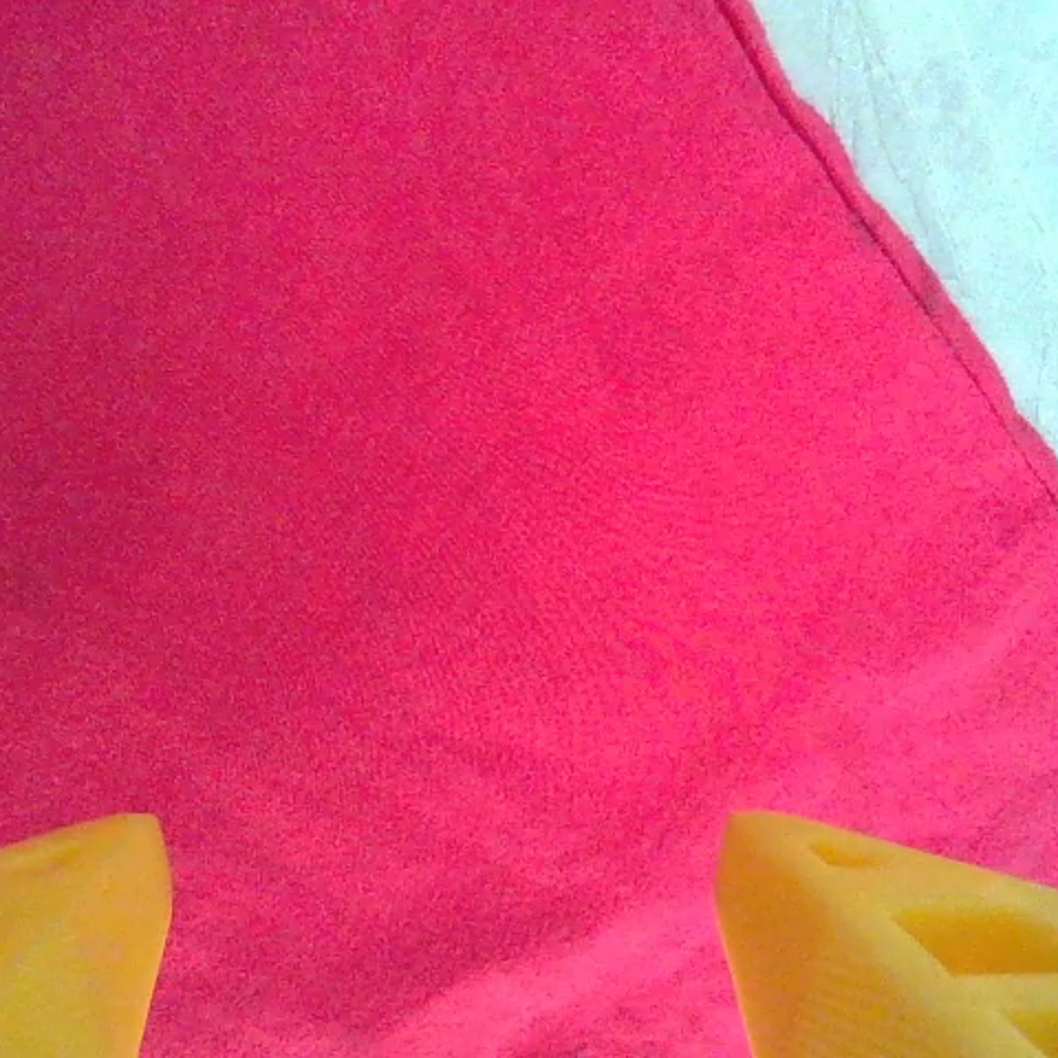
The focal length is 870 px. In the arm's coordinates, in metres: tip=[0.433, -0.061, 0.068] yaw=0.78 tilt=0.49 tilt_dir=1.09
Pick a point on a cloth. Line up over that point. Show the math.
Cloth: pixel (411, 450)
Spot straight below the gripper: (302, 683)
Gap right in the image: about 0.017 m
Gap up in the image: about 0.035 m
Image right, in the arm's axes = (cos(yaw), sin(yaw)) = (cos(0.78), sin(0.78)) = (0.711, 0.703)
Image up, in the arm's axes = (-sin(yaw), cos(yaw)) = (-0.703, 0.711)
Move = gap right * image right + gap up * image up = 0.017 * (0.711, 0.703) + 0.035 * (-0.703, 0.711) = (-0.013, 0.037) m
New position = tip + move = (0.433, -0.061) + (-0.013, 0.037) = (0.420, -0.024) m
Length of the move = sqrt((-0.013)^2 + 0.037^2) = 0.039 m
Lined up before the move (within 0.02 m)? 0.039 >= 0.02, so no
